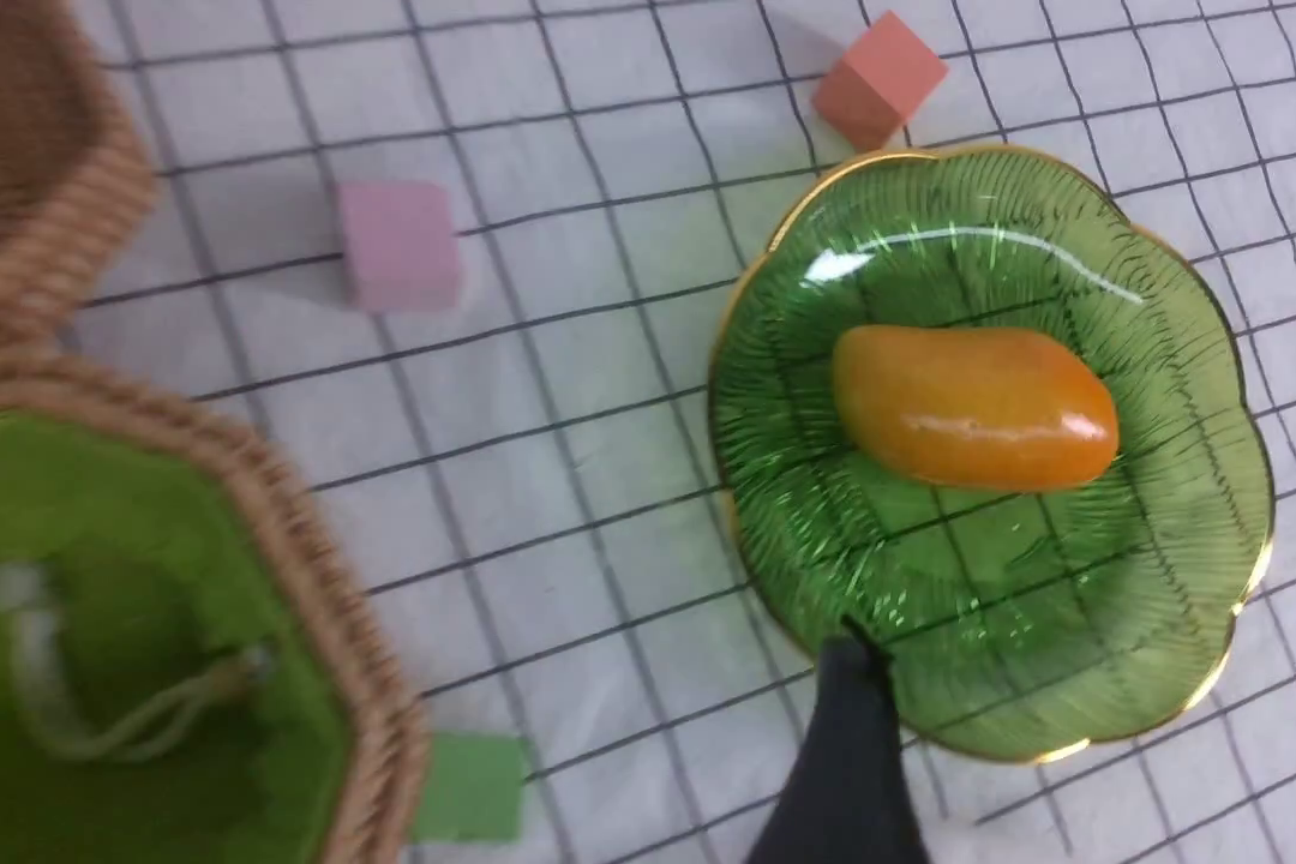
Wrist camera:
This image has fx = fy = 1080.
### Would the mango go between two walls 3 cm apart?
no

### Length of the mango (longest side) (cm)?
It measures roughly 11 cm.

